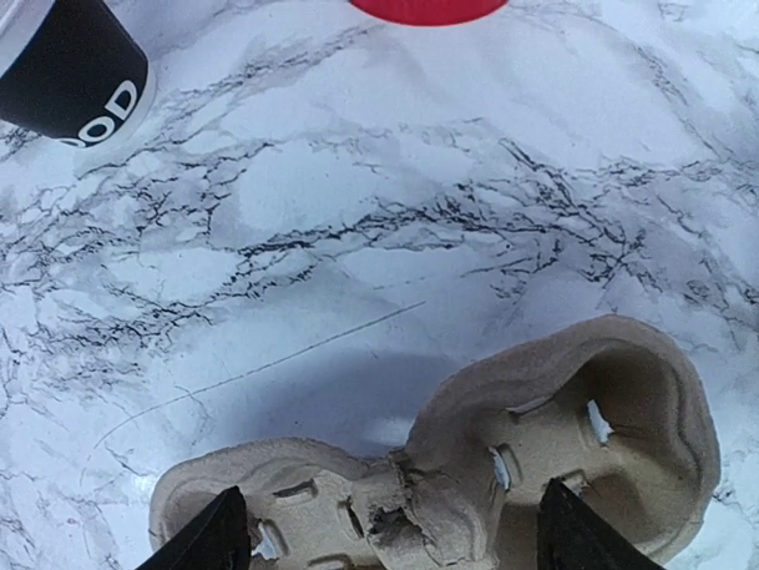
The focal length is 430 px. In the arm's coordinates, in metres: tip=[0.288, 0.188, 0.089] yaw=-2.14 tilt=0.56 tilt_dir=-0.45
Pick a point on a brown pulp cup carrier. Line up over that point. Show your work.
Brown pulp cup carrier: pixel (433, 518)
Going straight down, the gripper lands at: (401, 467)
Gap right in the picture ≈ 0.010 m
Gap up in the picture ≈ -0.016 m
Picture right, in the arm's axes = (cos(yaw), sin(yaw)) = (cos(-2.14), sin(-2.14)) = (-0.539, -0.842)
Picture up, in the arm's axes = (-sin(yaw), cos(yaw)) = (0.842, -0.539)
Move = gap right * picture right + gap up * picture up = 0.010 * (-0.539, -0.842) + (-0.016) * (0.842, -0.539) = (-0.019, 0.000) m
Target = tip + move = (0.288, 0.188) + (-0.019, 0.000) = (0.269, 0.188) m
Length of the move = sqrt((-0.019)^2 + 0.000^2) = 0.019 m
Lined up to begin with (within 0.02 m)? 0.019 < 0.02, so yes
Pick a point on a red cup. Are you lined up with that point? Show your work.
Red cup: pixel (405, 15)
Going straight down, the gripper lands at: (401, 467)
Gap right in the picture ≈ 0.005 m
Gap up in the picture ≈ 0.197 m
Picture right, in the arm's axes = (cos(yaw), sin(yaw)) = (cos(-2.14), sin(-2.14)) = (-0.539, -0.842)
Picture up, in the arm's axes = (-sin(yaw), cos(yaw)) = (0.842, -0.539)
Move = gap right * picture right + gap up * picture up = 0.005 * (-0.539, -0.842) + 0.197 * (0.842, -0.539) = (0.163, -0.110) m
Target = tip + move = (0.288, 0.188) + (0.163, -0.110) = (0.451, 0.078) m
Length of the move = sqrt(0.163^2 + (-0.110)^2) = 0.197 m
Lined up (within 0.02 m)? 0.197 >= 0.02, so no
